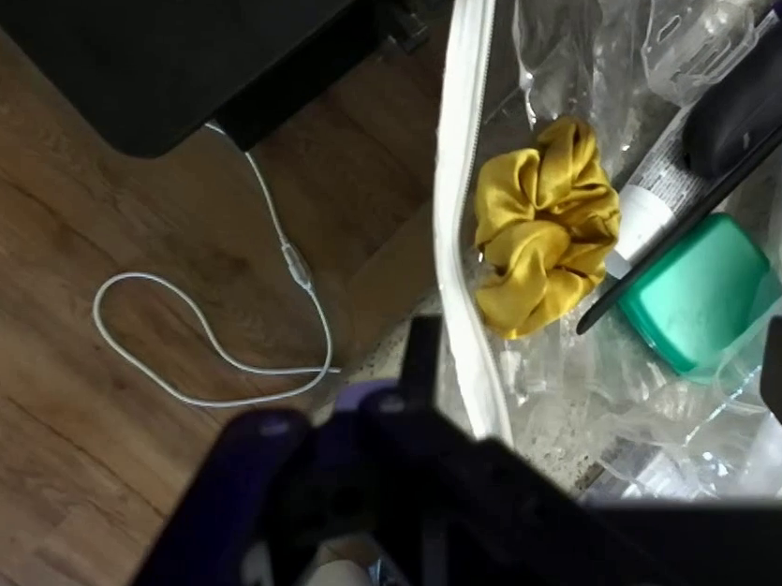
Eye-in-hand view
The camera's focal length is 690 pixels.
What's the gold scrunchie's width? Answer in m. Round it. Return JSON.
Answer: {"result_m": 0.06}
